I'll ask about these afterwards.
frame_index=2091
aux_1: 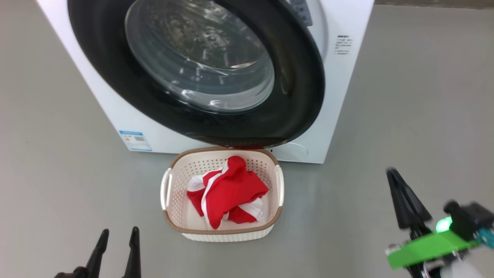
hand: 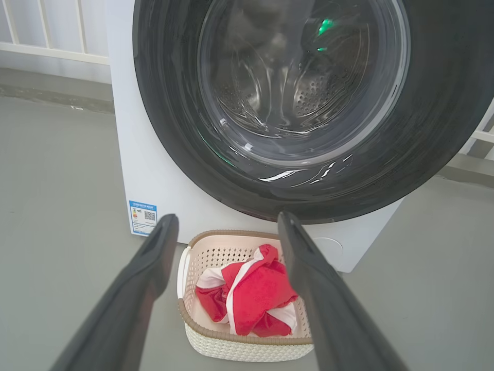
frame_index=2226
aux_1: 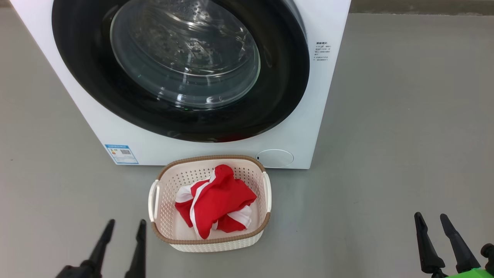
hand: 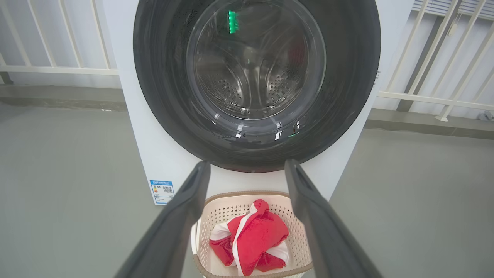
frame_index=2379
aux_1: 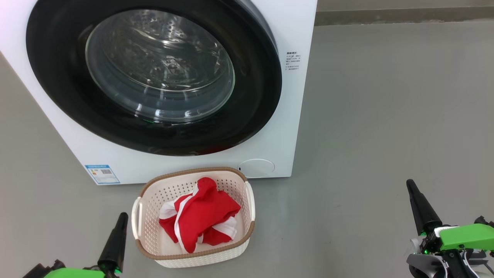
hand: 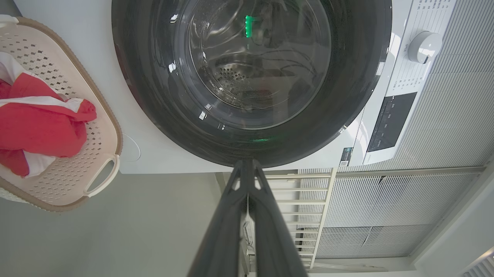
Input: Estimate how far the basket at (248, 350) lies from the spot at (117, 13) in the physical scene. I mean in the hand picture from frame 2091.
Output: About 57.9cm.
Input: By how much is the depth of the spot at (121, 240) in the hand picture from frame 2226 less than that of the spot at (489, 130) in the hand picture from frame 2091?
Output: 86.0cm.
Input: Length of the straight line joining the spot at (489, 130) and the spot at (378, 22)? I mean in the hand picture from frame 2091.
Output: About 154.1cm.
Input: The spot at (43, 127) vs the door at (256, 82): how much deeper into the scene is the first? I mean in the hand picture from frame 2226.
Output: About 55.7cm.
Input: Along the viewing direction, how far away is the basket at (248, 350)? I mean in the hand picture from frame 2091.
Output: About 40.1cm.
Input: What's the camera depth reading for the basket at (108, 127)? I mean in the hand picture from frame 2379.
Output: About 42.6cm.
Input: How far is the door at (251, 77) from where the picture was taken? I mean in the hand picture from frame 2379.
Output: About 41.6cm.
